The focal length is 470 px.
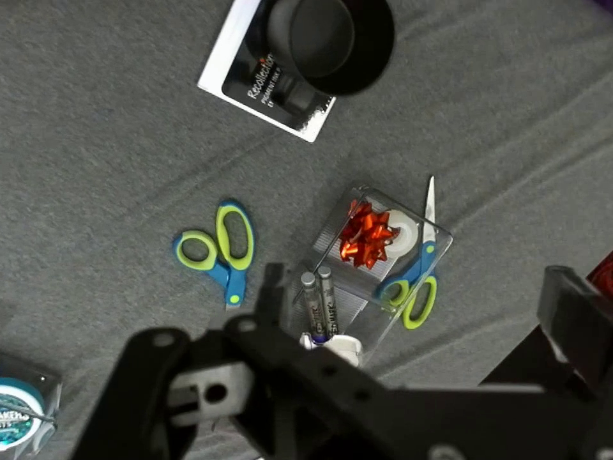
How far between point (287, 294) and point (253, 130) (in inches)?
14.13

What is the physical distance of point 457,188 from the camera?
564mm

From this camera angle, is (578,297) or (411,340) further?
(411,340)

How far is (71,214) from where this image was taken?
18.17 inches

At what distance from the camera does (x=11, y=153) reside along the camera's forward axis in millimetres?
427

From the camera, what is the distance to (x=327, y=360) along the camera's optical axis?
94mm

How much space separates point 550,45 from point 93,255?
1.795 feet

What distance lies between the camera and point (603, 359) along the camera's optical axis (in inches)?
4.80

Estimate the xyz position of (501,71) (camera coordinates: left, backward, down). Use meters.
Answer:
(-0.220, -0.519, -0.179)

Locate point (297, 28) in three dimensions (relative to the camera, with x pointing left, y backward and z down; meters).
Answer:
(0.007, -0.413, -0.177)

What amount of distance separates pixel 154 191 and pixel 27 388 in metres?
0.233

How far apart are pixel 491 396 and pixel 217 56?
405mm

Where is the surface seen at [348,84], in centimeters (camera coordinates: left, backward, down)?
(-3.4, -37.4, -11.7)

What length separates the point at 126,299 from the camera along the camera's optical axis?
0.511 meters

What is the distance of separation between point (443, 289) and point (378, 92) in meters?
0.279

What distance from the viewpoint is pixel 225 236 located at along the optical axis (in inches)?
19.59

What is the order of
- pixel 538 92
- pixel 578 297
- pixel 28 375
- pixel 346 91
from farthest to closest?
pixel 538 92
pixel 28 375
pixel 346 91
pixel 578 297

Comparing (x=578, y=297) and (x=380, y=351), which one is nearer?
(x=578, y=297)

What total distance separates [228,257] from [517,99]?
37.9 cm

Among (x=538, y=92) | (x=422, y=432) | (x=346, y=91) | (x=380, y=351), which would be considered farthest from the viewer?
(x=380, y=351)

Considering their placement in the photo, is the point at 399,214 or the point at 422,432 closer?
the point at 422,432

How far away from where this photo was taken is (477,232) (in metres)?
0.599

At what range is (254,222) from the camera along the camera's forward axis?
1.676 feet
